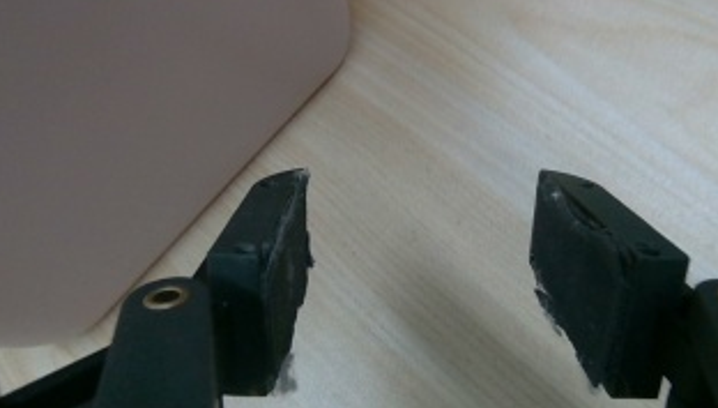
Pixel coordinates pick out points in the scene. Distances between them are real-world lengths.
distance between the spot at column 47, row 194 and the spot at column 307, row 372: 8.0 cm.
depth reading for the spot at column 47, row 194: 12.0 cm.
the spot at column 599, row 233 z-depth: 7.6 cm.
the spot at column 302, row 127 camera distance: 16.7 cm.
closer to camera (the spot at column 208, row 388 vs the spot at column 307, row 372): The spot at column 208, row 388.
